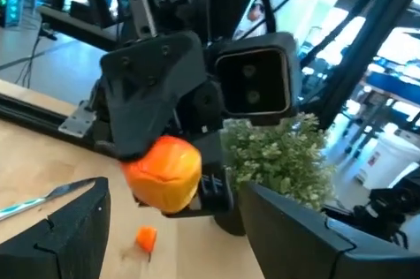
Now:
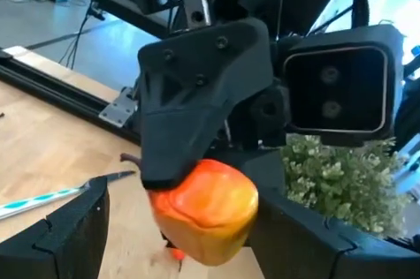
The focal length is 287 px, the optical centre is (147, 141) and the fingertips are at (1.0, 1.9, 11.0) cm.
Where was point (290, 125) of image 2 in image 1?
[224, 112]
